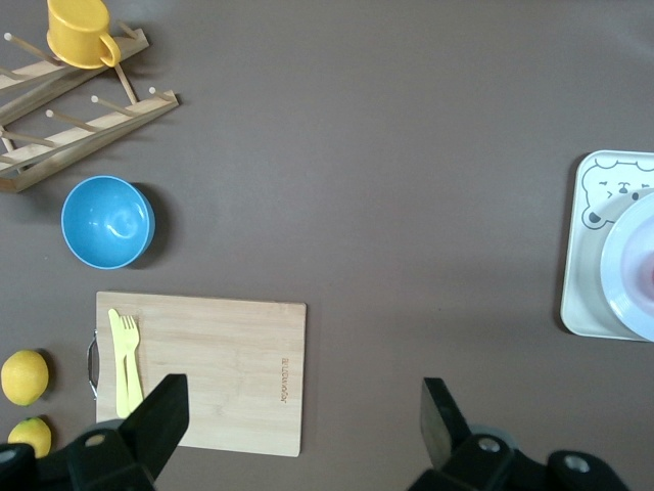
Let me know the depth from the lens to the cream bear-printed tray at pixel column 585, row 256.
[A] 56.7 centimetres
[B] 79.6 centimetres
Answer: [A]
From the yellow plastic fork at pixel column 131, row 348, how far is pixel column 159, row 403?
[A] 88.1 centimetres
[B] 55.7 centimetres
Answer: [B]
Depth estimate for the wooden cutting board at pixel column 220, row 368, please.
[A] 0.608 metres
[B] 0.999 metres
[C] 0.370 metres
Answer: [A]
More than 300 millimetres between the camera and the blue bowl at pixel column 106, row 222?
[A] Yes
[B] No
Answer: [A]
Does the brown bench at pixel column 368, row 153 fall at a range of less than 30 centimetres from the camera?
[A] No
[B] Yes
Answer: [A]
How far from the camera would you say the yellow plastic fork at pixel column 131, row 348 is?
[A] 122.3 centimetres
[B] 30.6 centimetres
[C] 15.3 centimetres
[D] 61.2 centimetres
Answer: [D]
